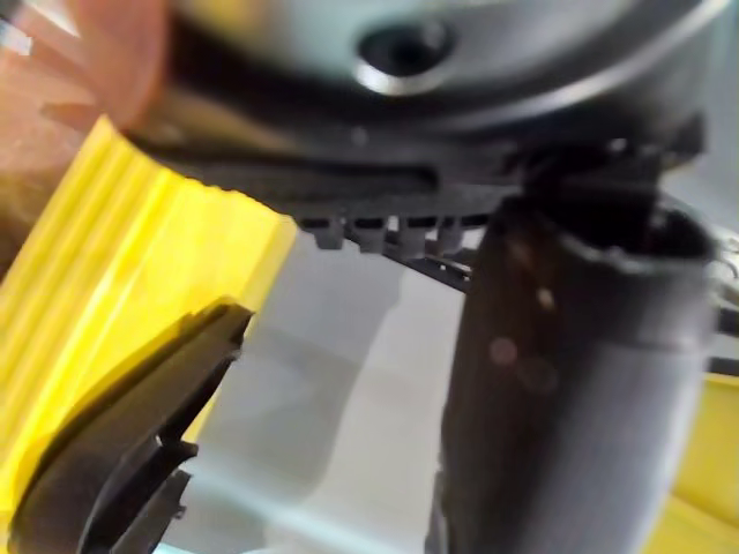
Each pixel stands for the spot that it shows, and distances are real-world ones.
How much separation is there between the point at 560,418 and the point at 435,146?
4.1cm

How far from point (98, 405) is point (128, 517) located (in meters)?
0.068

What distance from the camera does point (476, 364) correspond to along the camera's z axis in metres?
0.057

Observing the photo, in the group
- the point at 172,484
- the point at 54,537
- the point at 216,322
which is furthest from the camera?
the point at 216,322

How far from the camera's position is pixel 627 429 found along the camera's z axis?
0.142 ft

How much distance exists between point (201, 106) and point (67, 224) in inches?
7.37

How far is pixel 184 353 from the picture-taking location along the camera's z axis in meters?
0.280

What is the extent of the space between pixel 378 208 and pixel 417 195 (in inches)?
0.39

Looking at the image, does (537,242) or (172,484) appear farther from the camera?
(172,484)

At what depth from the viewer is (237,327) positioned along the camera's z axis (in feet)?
1.153

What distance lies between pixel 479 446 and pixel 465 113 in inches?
1.97

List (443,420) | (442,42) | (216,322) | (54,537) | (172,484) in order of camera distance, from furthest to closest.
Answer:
1. (216,322)
2. (172,484)
3. (54,537)
4. (443,420)
5. (442,42)

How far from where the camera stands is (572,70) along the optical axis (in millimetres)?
41

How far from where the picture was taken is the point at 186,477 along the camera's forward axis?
305mm

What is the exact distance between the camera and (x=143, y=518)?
228 mm

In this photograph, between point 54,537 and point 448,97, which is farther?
point 54,537

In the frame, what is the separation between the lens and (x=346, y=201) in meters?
0.067

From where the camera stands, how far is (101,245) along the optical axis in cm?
18.0

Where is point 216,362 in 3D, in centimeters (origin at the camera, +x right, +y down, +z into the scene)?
(-13.8, 5.4, 28.2)

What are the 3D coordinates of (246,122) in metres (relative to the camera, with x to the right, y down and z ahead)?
(-0.019, -0.023, 0.046)

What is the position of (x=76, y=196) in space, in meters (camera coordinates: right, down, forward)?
(-0.157, -0.051, 0.173)

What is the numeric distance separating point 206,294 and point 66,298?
0.163m

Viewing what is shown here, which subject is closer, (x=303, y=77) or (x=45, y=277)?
(x=303, y=77)
